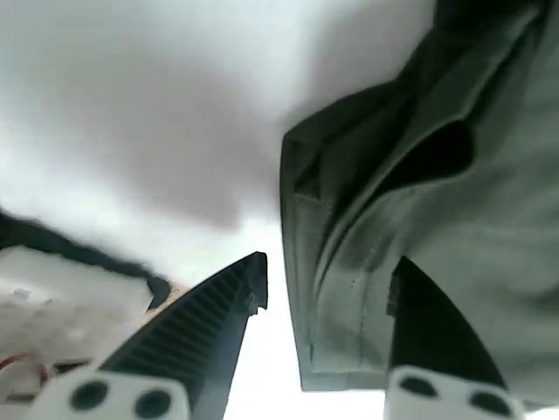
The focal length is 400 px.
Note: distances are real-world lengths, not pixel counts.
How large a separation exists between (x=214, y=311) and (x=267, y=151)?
0.053 metres

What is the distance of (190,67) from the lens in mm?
118

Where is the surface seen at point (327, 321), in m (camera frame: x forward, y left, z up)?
(0.153, -0.021, -0.045)

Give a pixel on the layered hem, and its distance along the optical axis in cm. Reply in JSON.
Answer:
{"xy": [349, 262], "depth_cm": 13.7}

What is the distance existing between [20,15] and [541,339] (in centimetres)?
20.4

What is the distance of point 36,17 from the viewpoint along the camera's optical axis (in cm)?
11.4

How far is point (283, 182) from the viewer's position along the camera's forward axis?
12.9cm

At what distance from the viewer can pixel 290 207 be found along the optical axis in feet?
0.433

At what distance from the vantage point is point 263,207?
138mm

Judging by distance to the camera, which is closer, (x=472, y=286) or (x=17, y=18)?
(x=17, y=18)

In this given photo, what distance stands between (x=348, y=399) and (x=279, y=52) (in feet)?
0.501

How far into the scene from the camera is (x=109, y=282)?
148 millimetres

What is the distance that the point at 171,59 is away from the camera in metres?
0.117

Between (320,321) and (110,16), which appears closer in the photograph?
(110,16)

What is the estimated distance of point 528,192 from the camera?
0.125 meters

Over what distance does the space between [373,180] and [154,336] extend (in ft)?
0.244

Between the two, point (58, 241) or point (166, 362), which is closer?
point (166, 362)

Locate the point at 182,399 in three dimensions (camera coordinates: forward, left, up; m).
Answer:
(0.074, 0.017, -0.036)
